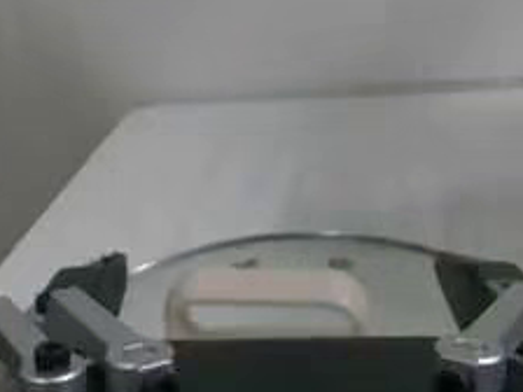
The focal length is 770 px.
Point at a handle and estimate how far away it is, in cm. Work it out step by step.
Pixel: (286, 297)
Opposite edges: (166, 303), (367, 303)
Apparent size = 367 − 166 = 201 px
Real size ≈ 8.2 cm
Distance from the camera = focal length × real size ÷ apparent size = 770 × 8.2 ÷ 201 = 31.4 cm
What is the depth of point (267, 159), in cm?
58.3
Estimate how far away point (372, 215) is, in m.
0.486
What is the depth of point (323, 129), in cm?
62.5
